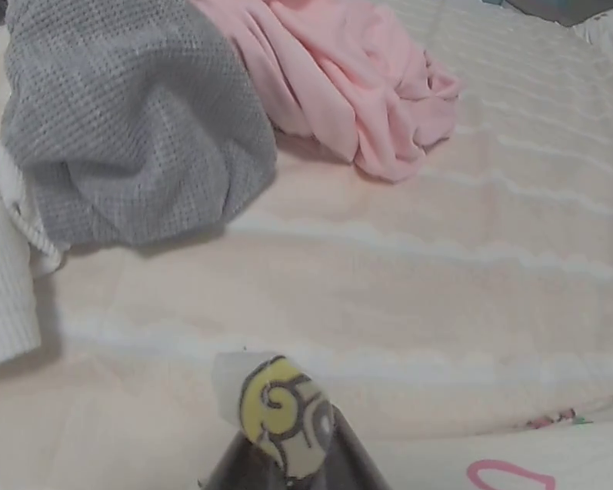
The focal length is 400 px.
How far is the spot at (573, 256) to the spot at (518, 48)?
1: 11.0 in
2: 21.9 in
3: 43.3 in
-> 2
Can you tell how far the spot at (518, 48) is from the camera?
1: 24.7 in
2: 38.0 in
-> 1
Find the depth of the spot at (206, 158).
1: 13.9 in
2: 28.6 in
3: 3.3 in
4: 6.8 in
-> 4
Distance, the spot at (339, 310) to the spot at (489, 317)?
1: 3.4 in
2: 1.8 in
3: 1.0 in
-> 1
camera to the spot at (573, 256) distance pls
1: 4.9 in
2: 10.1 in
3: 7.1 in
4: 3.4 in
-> 2
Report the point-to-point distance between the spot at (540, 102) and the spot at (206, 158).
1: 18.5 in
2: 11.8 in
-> 1
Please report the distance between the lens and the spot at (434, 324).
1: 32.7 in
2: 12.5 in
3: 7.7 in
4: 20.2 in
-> 3
